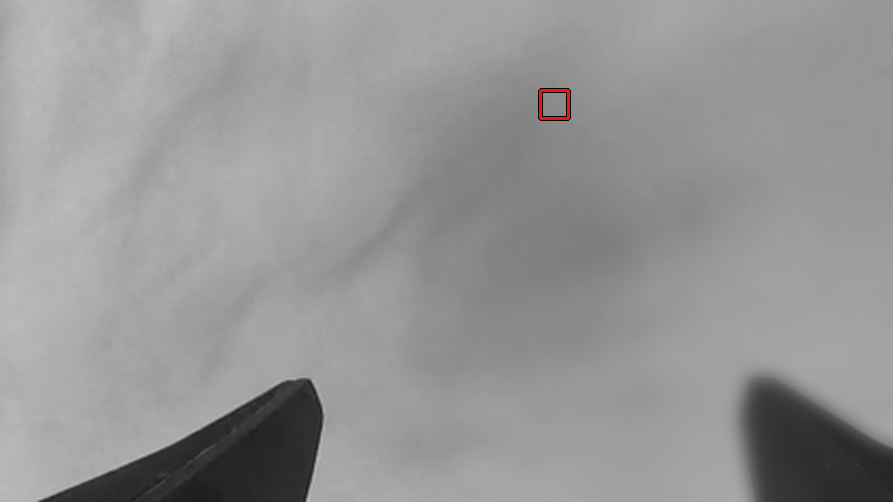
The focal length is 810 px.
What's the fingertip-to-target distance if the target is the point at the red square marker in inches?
Roughly 2.8 in.
